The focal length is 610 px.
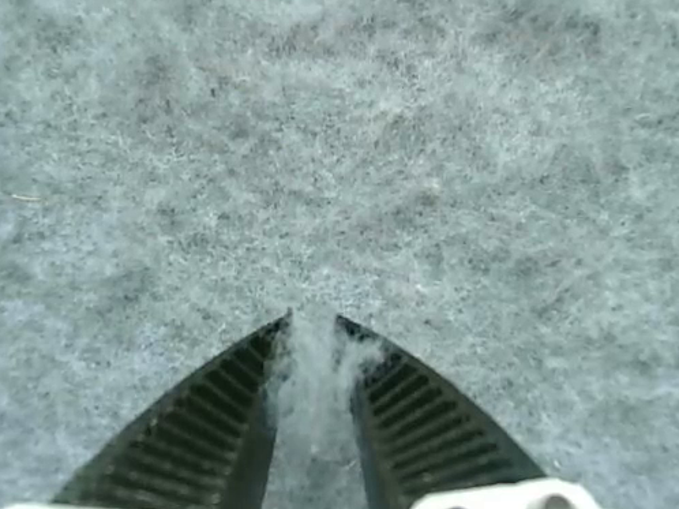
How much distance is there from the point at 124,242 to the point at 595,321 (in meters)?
0.11

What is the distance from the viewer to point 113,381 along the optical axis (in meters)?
0.14

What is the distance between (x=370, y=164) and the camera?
143mm

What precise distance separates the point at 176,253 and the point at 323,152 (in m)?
0.04

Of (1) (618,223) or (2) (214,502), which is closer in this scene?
(2) (214,502)

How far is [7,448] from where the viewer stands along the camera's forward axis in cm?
13.9

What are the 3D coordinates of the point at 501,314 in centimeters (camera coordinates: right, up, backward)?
(3.7, -1.4, -14.1)

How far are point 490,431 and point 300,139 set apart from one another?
8.0cm

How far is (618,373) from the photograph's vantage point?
140 millimetres

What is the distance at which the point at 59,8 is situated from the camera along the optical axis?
146 mm

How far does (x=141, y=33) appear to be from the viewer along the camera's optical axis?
5.73 inches

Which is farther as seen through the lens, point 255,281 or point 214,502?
point 255,281

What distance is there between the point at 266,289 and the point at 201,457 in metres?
0.06

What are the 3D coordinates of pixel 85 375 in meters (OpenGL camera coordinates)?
(-0.058, -0.027, -0.140)

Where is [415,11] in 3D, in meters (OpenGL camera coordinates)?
(0.018, 0.058, -0.146)

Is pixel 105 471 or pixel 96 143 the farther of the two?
pixel 96 143

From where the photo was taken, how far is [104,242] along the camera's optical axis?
142 mm

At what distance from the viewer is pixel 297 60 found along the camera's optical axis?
145 millimetres

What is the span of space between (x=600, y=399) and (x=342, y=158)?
0.260 feet

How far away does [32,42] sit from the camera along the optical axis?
5.73 inches

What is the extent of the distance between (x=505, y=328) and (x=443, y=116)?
0.167ft
